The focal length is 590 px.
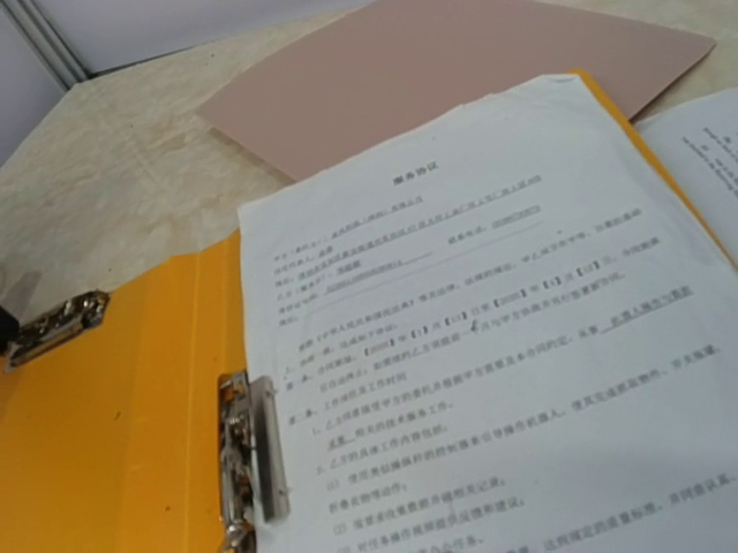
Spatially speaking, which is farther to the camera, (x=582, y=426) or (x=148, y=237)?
(x=148, y=237)

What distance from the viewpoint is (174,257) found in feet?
1.224

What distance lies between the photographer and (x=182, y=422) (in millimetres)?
278

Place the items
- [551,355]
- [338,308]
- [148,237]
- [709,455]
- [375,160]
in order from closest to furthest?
[709,455]
[551,355]
[338,308]
[375,160]
[148,237]

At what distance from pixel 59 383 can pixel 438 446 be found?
0.249m

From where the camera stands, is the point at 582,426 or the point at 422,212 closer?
the point at 582,426

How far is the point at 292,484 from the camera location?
0.744 ft

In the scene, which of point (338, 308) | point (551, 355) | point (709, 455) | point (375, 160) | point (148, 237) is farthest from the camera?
point (148, 237)

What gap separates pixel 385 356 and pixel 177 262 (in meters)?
0.182

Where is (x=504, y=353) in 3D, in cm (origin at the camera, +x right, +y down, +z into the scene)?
(5.5, 2.9, 22.3)

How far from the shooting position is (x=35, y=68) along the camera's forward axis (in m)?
0.747

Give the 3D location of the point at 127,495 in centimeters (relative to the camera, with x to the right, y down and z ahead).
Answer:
(-11.3, 10.5, 26.1)

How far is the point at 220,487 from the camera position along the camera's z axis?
0.239 metres

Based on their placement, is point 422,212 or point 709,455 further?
point 422,212

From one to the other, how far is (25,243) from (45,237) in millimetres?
29

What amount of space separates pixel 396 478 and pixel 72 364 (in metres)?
0.236

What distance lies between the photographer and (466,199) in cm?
28.9

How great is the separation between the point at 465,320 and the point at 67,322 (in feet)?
0.892

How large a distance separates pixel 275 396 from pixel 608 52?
0.290 meters

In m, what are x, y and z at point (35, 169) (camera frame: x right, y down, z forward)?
(-0.366, -0.120, 0.599)

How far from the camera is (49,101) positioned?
0.769 m

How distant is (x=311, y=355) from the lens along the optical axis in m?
0.265

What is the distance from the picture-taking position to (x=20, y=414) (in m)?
0.332
